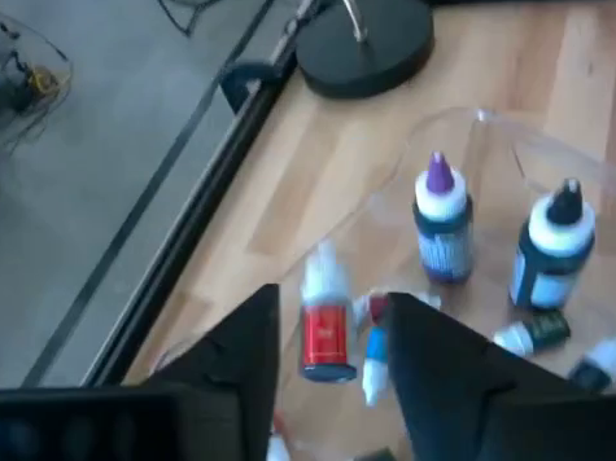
Depth-wise, along the approach, the purple cap seen at (440,175) lies in front of the fingers by 13.0 cm.
The end effector points straight at the purple cap seen at (440,175) after shifting 6.7 cm to the right and 0.6 cm up.
The Euclidean distance from the gripper fingertips to the white cap seen at (324,280) is 0.8 cm.
